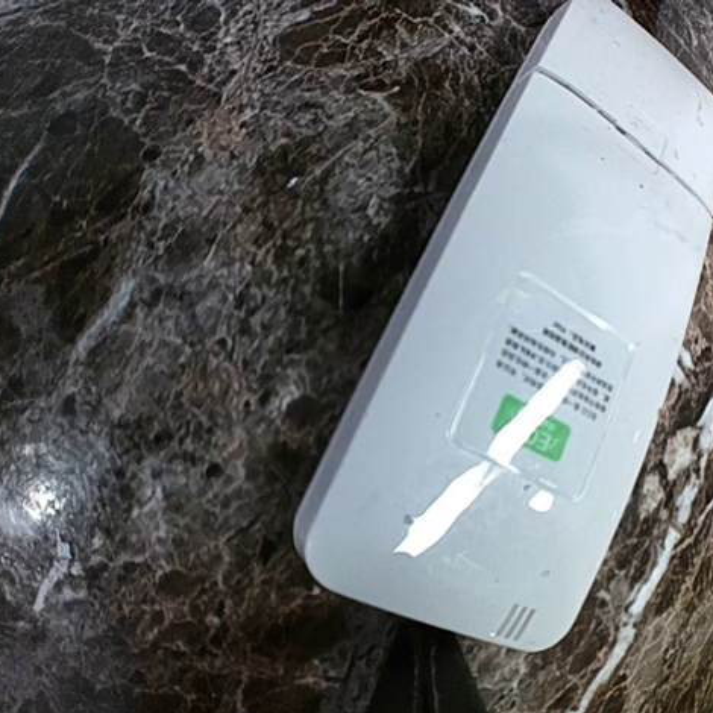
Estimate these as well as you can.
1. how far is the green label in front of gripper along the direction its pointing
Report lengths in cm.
1.0cm
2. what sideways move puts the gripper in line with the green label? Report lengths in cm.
2.0cm right
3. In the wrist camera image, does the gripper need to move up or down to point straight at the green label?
up
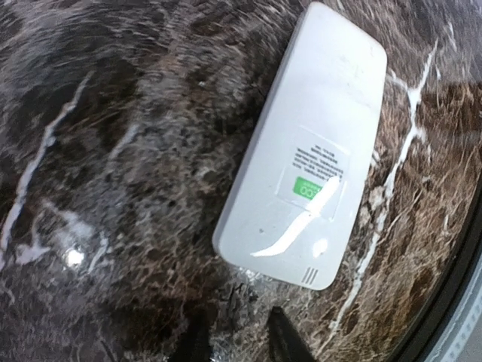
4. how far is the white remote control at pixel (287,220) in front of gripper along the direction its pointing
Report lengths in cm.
1.9cm
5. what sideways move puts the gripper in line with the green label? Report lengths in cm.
2.5cm right
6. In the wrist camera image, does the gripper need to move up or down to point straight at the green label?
up
